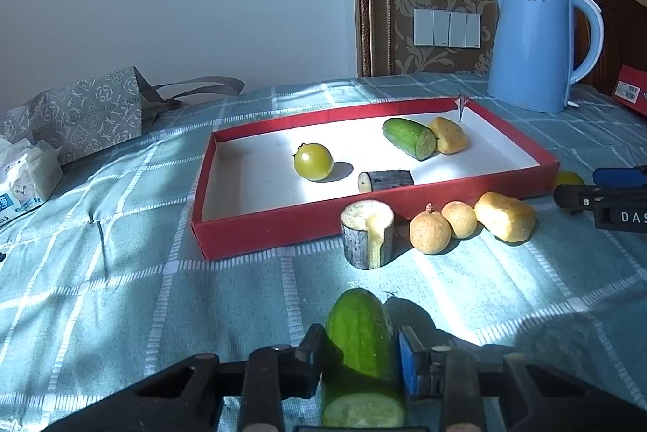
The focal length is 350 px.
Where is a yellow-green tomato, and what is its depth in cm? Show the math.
Location: (312, 162)
Edges: (293, 162), (333, 162)
Apparent span = 333 - 293 = 40 px
Real span ≈ 3.6 cm
Distance = focal length × real span / apparent span = 350 × 3.6 / 40 = 31.5 cm
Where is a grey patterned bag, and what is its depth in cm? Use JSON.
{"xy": [80, 112], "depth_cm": 38.7}
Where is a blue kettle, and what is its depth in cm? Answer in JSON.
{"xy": [536, 45], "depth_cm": 44.9}
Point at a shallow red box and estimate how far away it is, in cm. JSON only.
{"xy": [297, 227], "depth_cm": 23.9}
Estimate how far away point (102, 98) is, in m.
0.40
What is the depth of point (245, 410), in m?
0.07
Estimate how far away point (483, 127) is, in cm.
38.5
